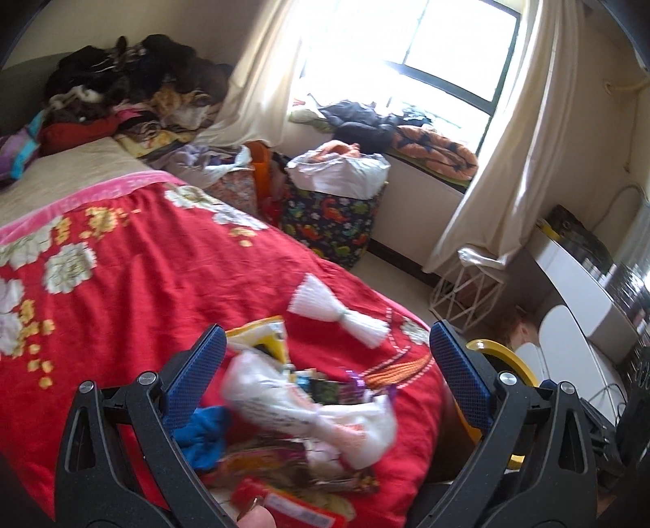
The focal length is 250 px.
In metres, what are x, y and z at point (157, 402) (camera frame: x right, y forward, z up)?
(-0.053, 0.056, -0.046)

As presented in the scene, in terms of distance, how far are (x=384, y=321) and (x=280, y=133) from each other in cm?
153.0

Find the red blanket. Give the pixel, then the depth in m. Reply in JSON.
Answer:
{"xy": [142, 275], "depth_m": 0.279}

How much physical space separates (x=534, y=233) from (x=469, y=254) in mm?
449

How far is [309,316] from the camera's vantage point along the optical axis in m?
0.337

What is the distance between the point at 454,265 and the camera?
1.285 metres

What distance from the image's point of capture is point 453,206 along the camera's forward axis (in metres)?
1.324

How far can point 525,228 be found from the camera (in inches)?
39.49

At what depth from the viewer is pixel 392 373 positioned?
0.310m

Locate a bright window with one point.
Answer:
(406, 36)

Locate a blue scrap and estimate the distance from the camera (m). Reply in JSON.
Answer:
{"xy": [203, 435], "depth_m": 0.143}

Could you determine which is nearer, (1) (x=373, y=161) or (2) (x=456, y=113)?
(1) (x=373, y=161)

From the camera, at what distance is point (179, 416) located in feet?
0.200

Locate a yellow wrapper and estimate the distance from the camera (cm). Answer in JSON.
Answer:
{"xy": [264, 336], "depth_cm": 26.2}

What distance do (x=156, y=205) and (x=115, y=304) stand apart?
0.283 m

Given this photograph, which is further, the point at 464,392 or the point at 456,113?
the point at 456,113

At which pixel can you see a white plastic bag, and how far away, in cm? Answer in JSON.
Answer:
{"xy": [284, 396], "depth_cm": 17.7}

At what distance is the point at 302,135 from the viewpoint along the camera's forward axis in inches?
62.10

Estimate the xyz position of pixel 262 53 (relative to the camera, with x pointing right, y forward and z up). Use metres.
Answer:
(-0.400, 1.169, 1.319)

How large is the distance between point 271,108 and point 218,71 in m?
0.564

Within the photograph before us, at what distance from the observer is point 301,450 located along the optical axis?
0.168m

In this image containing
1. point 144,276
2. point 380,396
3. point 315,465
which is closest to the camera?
point 315,465
